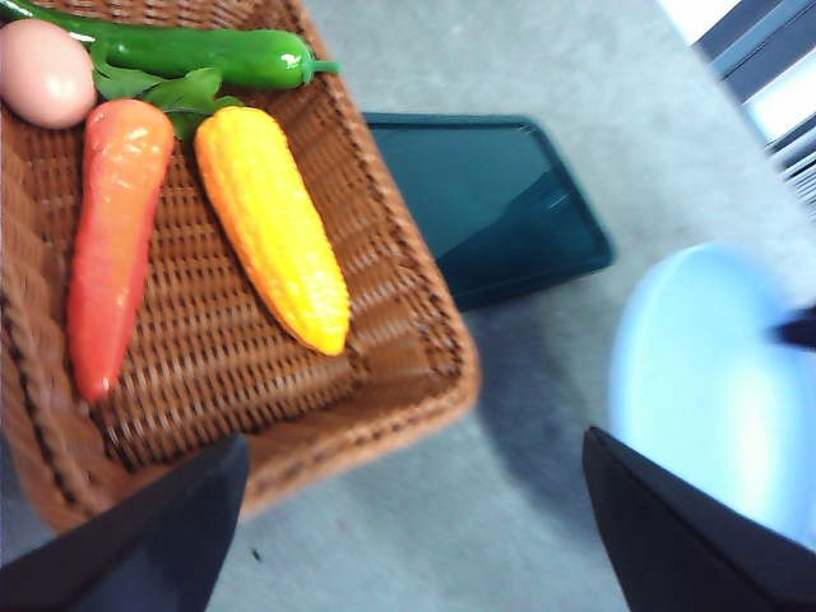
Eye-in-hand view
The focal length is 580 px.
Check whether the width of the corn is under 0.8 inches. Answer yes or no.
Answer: No.
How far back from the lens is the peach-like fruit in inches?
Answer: 10.4 inches.
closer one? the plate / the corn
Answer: The corn.
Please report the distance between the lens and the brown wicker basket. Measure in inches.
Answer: 12.2 inches.
